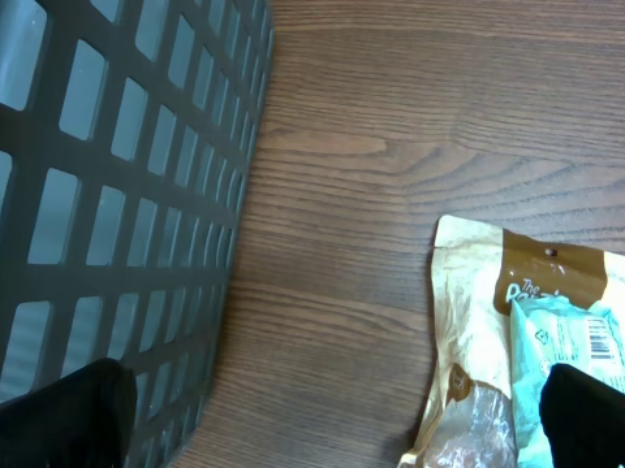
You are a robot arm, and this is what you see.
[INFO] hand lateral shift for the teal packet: 13.8 centimetres right.
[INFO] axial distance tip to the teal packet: 12.5 centimetres.
